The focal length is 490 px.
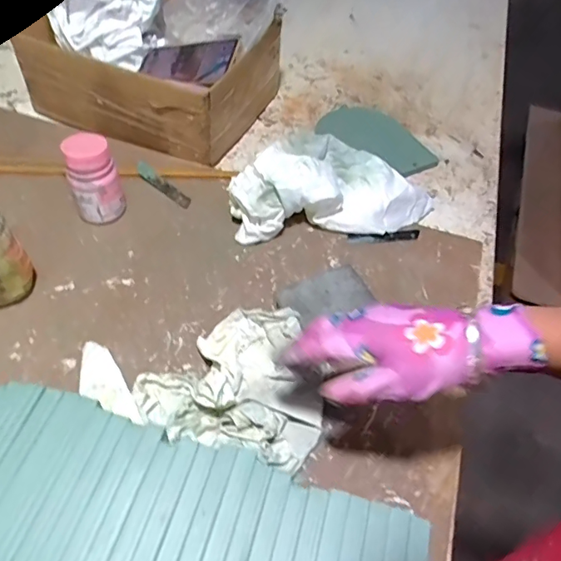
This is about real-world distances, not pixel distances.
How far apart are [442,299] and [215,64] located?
444mm

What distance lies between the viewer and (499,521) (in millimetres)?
1297

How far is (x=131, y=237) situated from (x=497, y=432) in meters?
1.151

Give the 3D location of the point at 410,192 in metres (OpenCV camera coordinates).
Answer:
(0.173, -0.116, 0.654)

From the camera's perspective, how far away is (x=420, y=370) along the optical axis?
33.7 cm

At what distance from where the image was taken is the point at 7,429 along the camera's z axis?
1.004 feet

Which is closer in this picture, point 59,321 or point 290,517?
point 290,517

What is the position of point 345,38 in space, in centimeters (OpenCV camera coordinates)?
(13.4, -49.6, 101.2)

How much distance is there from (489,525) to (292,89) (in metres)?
1.199

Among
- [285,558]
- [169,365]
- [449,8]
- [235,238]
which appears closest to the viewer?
[285,558]

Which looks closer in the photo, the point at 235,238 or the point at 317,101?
the point at 235,238

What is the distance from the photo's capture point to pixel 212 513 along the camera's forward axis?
28.8 centimetres

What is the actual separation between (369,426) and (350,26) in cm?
88.5

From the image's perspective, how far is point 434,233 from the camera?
650mm

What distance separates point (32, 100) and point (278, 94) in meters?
0.404

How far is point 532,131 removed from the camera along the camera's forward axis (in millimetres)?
2083

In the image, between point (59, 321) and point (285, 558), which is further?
point (59, 321)

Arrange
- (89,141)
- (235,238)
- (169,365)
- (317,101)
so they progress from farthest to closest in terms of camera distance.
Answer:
(317,101)
(235,238)
(89,141)
(169,365)

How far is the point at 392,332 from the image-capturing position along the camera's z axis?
35.0cm

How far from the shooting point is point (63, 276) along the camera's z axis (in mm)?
567

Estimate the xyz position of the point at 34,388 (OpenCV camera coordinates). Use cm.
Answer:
(-16.3, 7.1, 32.7)

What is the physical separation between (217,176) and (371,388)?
443 millimetres

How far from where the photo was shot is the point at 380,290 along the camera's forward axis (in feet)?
1.909
